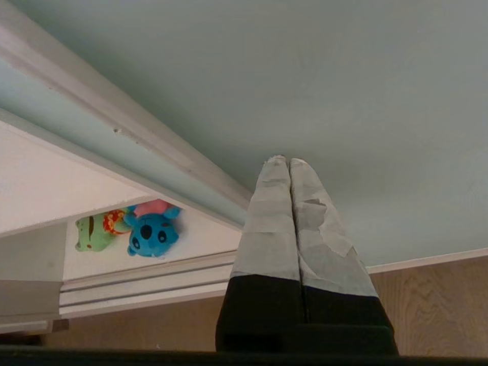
The blue plush located at [154, 235] has a depth from the camera of 85 centimeters.
The width across the blue plush located at [154, 235] works out to 12 centimeters.
